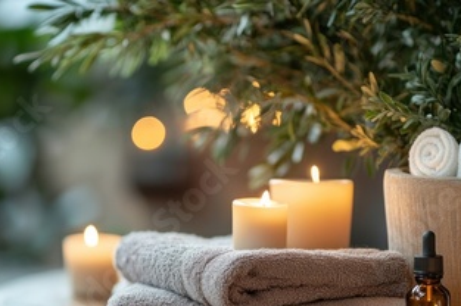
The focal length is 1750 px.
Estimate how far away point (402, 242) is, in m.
1.435
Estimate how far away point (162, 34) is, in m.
1.634
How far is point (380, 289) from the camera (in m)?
1.397
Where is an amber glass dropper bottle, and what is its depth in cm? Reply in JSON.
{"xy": [426, 303], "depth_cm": 136.3}
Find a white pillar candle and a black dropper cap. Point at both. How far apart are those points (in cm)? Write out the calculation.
White pillar candle: pixel (317, 211), depth ≈ 154.3 cm
Black dropper cap: pixel (427, 258), depth ≈ 134.1 cm
Difference across the image ≈ 7.7 cm
Depth difference = 154.3 - 134.1 = 20.2 cm
Total distance = √(difference across the image² + depth difference²) = √(7.7² + 20.2²) = 21.6 cm
